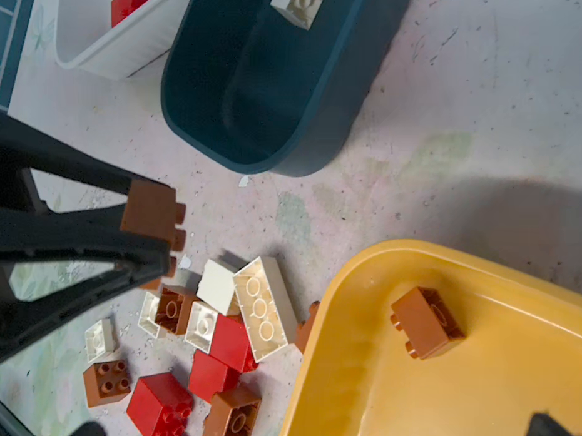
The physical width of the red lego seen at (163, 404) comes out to 2.1 in.
